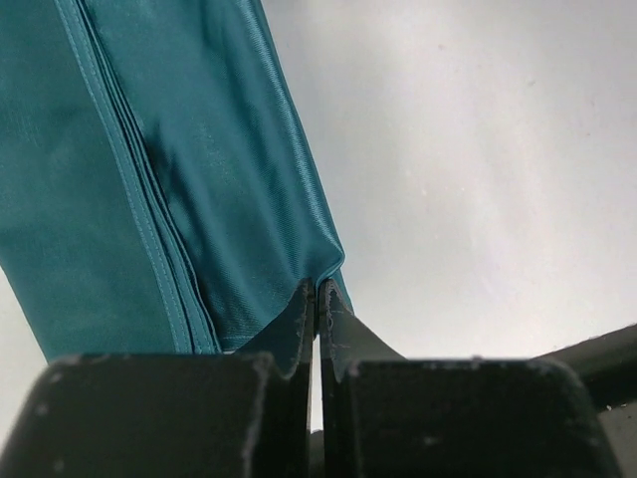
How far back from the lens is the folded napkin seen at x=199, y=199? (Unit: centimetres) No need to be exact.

18

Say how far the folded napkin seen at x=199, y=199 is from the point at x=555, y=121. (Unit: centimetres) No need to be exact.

17

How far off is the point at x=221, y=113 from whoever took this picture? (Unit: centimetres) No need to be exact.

17

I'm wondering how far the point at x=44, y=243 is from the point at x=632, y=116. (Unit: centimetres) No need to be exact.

28

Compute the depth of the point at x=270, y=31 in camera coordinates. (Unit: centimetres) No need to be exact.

16

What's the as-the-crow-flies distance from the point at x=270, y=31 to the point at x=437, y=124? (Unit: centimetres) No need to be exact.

8

